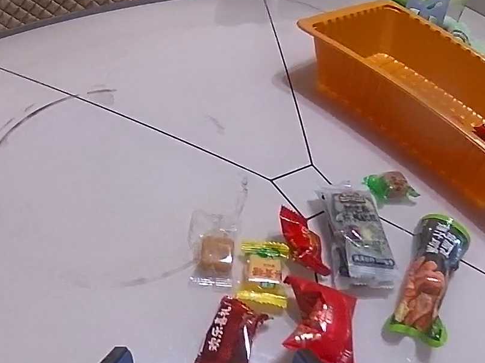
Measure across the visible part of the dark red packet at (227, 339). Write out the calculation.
Actual span ≈ 2.8 cm
Opposite edges: (207, 331), (251, 350)
Span in the image = sqrt((251 - 207)^2 + (350 - 331)^2) = 48 px
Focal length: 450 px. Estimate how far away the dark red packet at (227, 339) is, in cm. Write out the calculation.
Depth = focal length * actual span / span in the image = 450 * 2.8 / 48 = 26.2 cm
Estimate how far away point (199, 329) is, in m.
0.271
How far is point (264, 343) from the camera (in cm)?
27.1
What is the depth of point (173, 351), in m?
0.261
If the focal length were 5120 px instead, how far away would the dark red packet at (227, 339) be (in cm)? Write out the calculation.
Depth = focal length * actual span / span in the image = 5120 * 2.8 / 48 = 298.7 cm
